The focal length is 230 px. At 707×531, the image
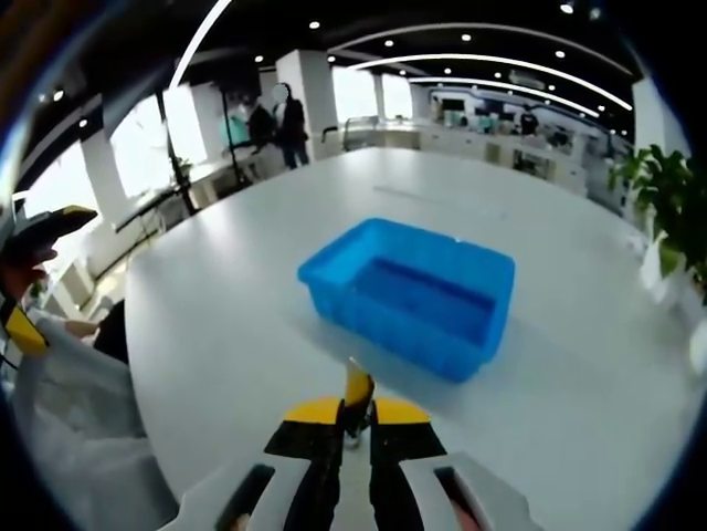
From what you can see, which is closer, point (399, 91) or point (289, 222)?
point (289, 222)

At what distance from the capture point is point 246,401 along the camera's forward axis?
0.162m

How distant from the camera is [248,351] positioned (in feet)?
0.664

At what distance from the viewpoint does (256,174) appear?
1933mm

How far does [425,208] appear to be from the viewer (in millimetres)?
407

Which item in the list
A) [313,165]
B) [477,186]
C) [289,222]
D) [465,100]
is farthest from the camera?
[465,100]

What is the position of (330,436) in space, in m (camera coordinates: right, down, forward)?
(-0.009, 0.052, 0.066)

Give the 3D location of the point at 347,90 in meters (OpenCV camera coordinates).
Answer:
(-0.175, -3.683, 3.386)

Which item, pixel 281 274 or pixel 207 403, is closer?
pixel 207 403

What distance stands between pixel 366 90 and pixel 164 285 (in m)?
5.180

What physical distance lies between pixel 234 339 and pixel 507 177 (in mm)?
822

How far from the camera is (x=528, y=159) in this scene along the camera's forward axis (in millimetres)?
2956

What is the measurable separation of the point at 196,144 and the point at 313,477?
3988 mm

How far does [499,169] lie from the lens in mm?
668

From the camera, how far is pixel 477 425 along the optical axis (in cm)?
13.0

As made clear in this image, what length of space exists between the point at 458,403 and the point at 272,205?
1.734 ft

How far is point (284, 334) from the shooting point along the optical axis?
0.708 feet

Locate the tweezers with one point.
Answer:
(356,385)
